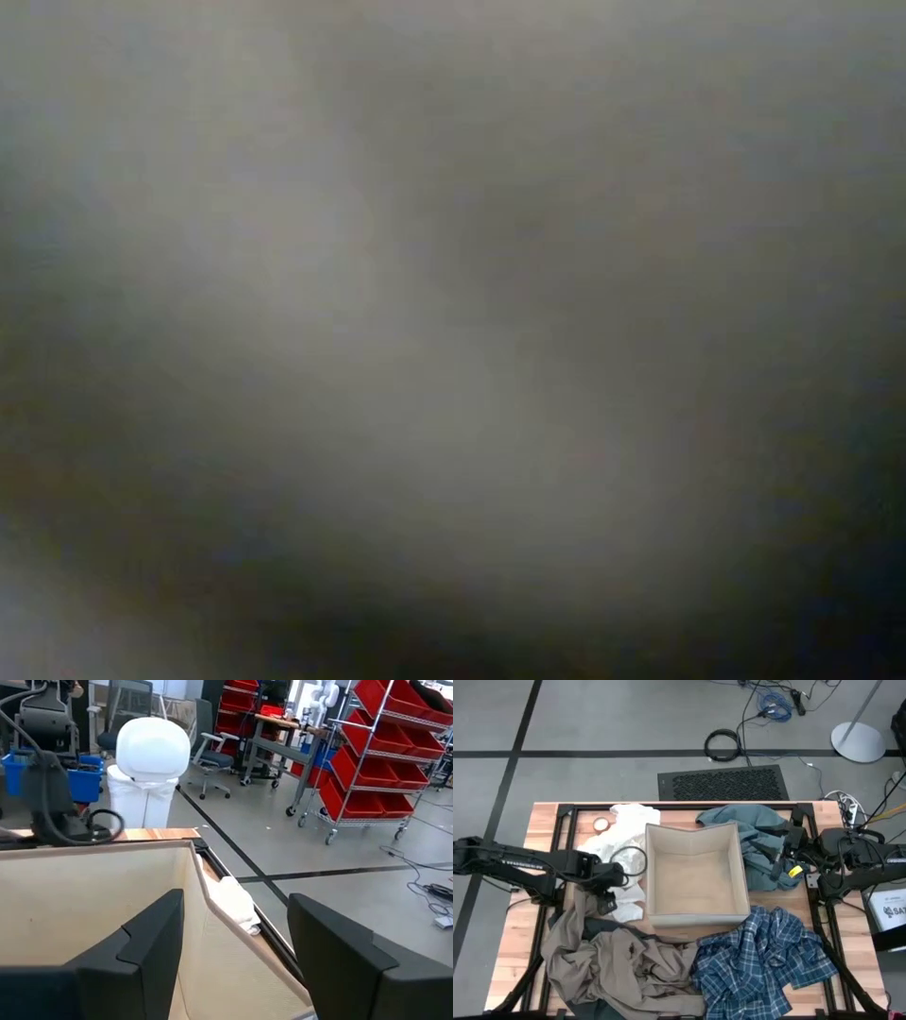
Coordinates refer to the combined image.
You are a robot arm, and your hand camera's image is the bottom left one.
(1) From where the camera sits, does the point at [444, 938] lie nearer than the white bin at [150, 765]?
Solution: No.
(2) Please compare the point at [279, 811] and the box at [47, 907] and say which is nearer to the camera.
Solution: box at [47, 907]
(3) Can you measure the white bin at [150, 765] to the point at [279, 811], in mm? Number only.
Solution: 2281
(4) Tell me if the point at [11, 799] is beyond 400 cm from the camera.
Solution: No.
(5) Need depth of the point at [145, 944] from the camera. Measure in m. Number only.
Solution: 0.065
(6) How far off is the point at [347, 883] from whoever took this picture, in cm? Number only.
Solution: 251.7
